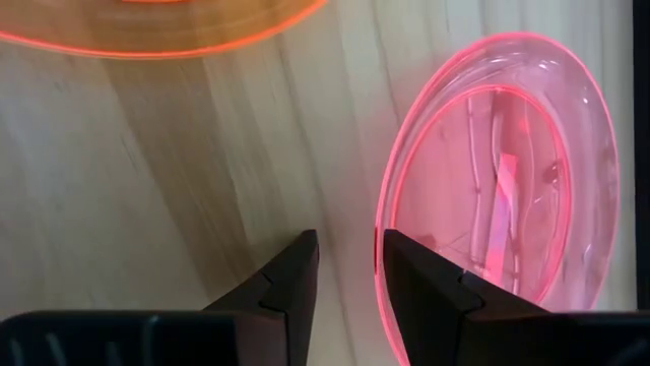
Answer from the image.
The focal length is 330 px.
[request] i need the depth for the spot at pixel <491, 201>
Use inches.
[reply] Approx. 5.7 in
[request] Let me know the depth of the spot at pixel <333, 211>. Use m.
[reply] Approx. 0.112 m
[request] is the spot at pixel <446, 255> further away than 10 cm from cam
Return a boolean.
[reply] True
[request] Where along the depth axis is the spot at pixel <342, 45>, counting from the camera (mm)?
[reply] Approx. 107 mm
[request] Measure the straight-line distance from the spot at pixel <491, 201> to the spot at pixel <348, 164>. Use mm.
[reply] Approx. 75 mm
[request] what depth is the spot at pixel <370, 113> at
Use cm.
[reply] Approx. 11.4 cm
